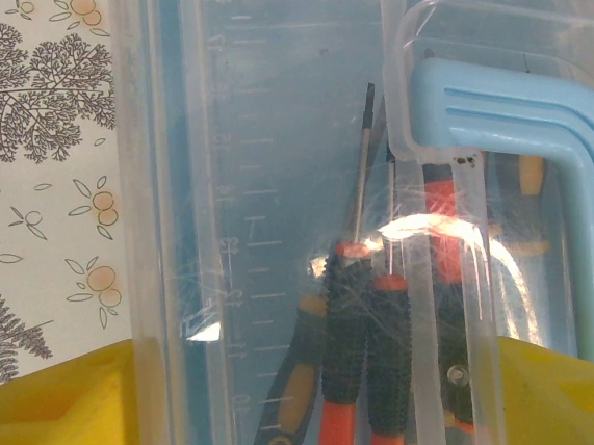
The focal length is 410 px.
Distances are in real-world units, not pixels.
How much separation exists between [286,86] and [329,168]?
4.9cm

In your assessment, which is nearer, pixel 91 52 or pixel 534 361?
pixel 534 361

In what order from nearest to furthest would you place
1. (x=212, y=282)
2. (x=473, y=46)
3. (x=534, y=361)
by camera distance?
1. (x=534, y=361)
2. (x=212, y=282)
3. (x=473, y=46)

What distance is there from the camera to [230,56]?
208 mm

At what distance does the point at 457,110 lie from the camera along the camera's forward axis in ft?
0.308

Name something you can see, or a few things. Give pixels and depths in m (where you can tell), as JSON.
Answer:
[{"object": "screwdrivers", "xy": [343, 307]}, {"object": "blue handle", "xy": [519, 108], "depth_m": 0.095}]

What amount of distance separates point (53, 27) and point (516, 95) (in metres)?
0.209

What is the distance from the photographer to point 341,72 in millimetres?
210

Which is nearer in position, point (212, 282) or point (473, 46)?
point (212, 282)

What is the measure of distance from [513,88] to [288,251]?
4.88 inches

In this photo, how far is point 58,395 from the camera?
0.073 m

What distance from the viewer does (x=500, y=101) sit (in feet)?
0.310

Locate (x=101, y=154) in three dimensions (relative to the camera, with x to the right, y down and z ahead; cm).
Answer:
(-9.4, -3.3, 19.8)

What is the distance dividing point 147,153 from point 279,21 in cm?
9.7

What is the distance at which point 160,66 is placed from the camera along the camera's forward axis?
203mm

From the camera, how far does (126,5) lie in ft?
0.657

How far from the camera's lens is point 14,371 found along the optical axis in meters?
0.191

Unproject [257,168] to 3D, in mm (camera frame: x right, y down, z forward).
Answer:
(-19, -27, 202)
